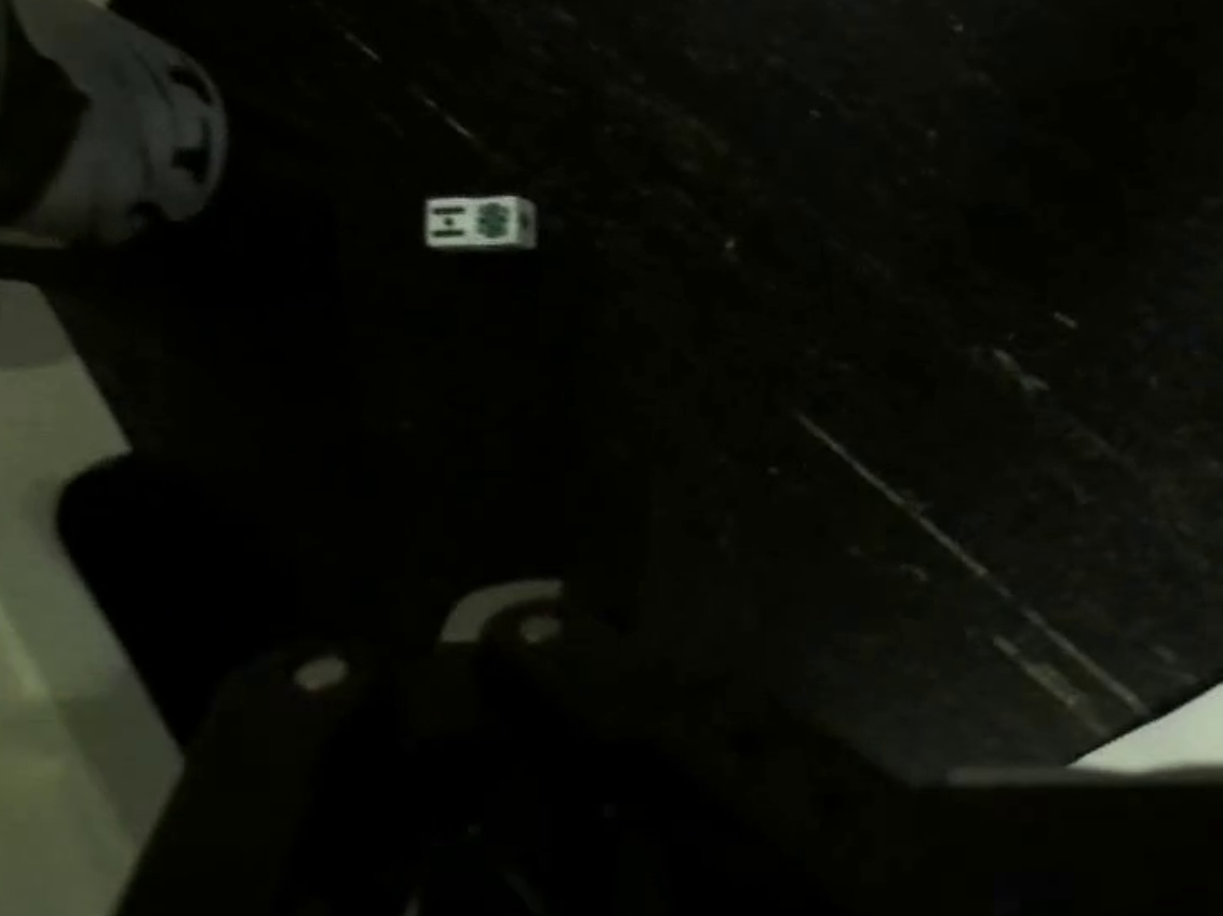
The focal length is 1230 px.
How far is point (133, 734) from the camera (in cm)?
36.9
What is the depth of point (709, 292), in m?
0.392
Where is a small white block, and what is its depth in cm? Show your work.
Pixel: (481, 223)
Endpoints: (422, 225), (536, 222)
Size in the image = √((536 - 422)² + (225 - 222)²) = 114 px
Real size ≈ 3.8 cm
Distance from the camera = focal length × real size / size in the image = 1230 × 3.8 / 114 = 41.0 cm
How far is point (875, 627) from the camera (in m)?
0.372
